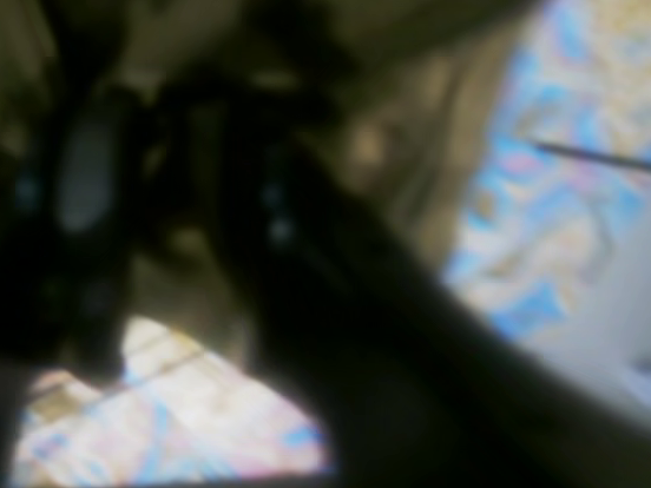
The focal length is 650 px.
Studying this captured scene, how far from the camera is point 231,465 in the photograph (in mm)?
257

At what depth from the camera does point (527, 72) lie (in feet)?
0.749

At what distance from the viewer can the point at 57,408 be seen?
22.5 centimetres

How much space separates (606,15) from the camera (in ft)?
0.773

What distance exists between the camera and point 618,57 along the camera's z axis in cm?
24.9

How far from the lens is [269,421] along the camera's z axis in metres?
0.262

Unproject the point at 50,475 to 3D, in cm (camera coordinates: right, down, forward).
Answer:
(-10.5, 9.0, 24.1)

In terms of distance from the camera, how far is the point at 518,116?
0.792 feet

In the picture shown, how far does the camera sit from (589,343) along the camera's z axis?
0.331 m

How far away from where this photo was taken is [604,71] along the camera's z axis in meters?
0.250
